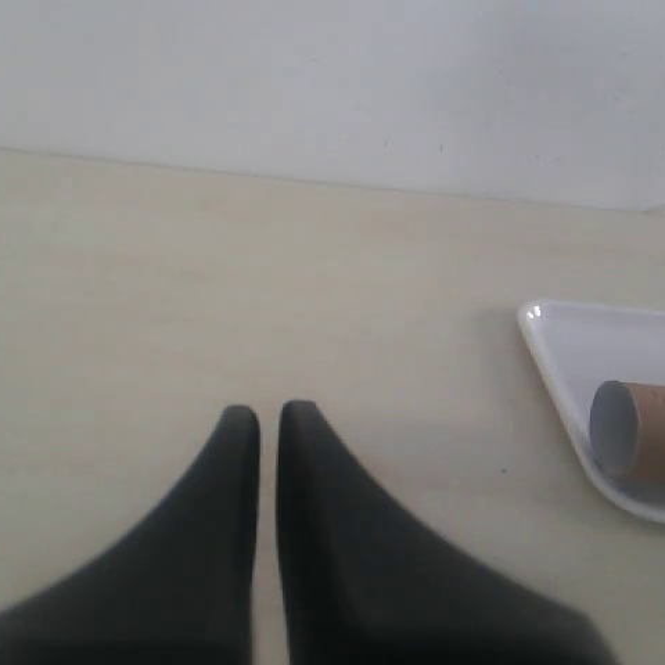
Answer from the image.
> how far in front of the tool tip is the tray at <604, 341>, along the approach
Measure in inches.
13.3 in in the pointing direction.
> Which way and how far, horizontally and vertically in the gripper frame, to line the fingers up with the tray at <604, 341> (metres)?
It's 0.231 m to the right and 0.121 m down.
